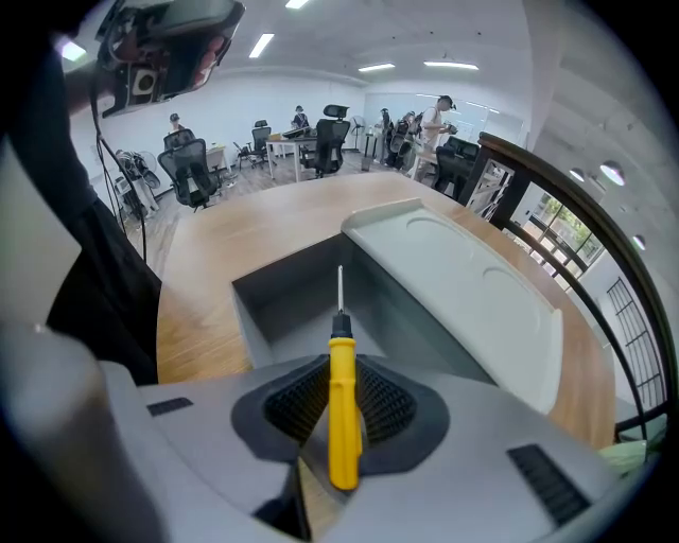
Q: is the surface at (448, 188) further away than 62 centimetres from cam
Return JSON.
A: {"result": true}
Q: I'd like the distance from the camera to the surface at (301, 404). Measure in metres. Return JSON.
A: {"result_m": 0.066}
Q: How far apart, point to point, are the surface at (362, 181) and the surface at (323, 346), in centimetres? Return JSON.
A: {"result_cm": 52.1}
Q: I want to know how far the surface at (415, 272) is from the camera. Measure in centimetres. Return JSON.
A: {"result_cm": 13.1}
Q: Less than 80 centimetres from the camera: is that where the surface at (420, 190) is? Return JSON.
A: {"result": true}
